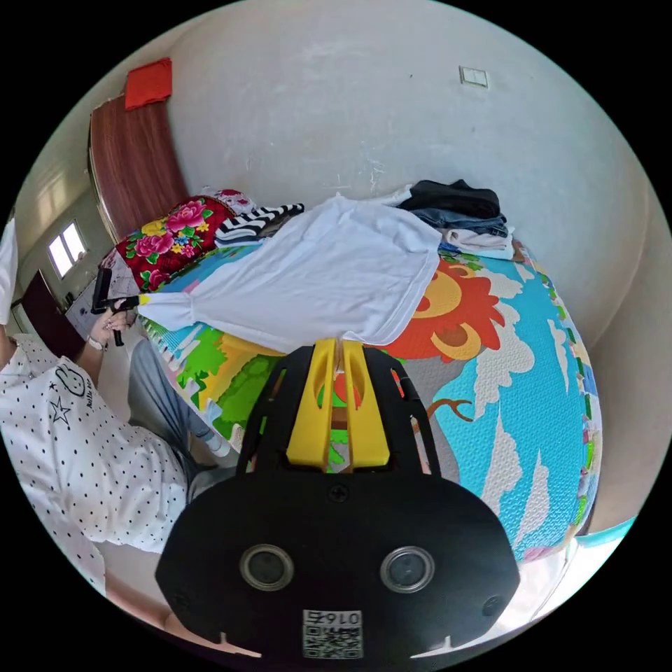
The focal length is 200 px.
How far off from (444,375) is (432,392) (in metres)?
0.034

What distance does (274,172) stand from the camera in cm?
89.7

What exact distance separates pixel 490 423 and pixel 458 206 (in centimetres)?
58.0

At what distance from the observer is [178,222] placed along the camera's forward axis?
830mm

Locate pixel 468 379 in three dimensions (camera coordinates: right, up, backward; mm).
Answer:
(185, -54, -242)

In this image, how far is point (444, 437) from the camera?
20.0cm

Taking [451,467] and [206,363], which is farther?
[206,363]

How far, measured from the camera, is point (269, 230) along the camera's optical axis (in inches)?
31.32

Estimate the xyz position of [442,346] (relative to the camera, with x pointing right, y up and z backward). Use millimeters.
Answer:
(166, -8, -289)

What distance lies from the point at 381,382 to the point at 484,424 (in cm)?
21.6

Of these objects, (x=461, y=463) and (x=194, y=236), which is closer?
(x=461, y=463)

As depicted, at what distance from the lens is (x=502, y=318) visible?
1.001ft

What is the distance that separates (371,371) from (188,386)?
0.387 metres

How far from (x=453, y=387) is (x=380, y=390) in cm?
21.4

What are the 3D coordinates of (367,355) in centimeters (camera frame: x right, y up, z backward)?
(1.5, -0.7, -10.2)

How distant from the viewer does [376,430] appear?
0.067 meters

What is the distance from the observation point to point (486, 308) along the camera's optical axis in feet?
1.086

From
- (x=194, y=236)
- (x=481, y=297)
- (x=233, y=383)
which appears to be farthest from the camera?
(x=194, y=236)

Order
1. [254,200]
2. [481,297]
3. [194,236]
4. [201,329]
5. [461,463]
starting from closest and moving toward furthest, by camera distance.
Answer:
[461,463] → [481,297] → [201,329] → [194,236] → [254,200]

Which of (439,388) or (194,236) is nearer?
(439,388)

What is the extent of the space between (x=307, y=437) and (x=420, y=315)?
33.5cm

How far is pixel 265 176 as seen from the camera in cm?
93.2

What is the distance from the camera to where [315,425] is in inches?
2.73
